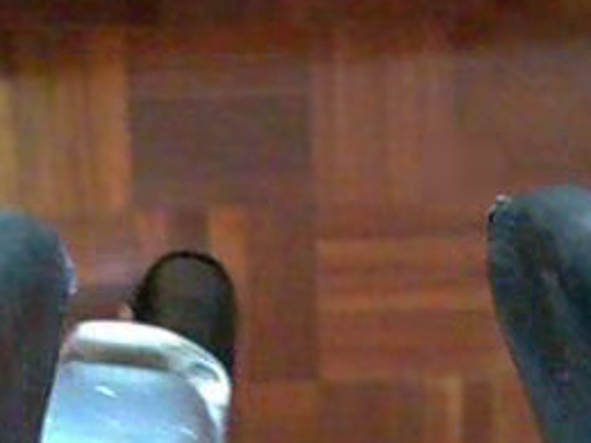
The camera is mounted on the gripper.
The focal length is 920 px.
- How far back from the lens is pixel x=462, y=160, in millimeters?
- 676 mm
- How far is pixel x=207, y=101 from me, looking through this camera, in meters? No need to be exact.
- 0.66 m
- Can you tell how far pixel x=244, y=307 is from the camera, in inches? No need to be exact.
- 26 in
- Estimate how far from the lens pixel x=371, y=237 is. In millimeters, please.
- 675 mm
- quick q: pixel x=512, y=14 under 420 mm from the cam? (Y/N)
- N
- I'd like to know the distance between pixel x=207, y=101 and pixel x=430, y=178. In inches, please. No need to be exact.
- 7 in
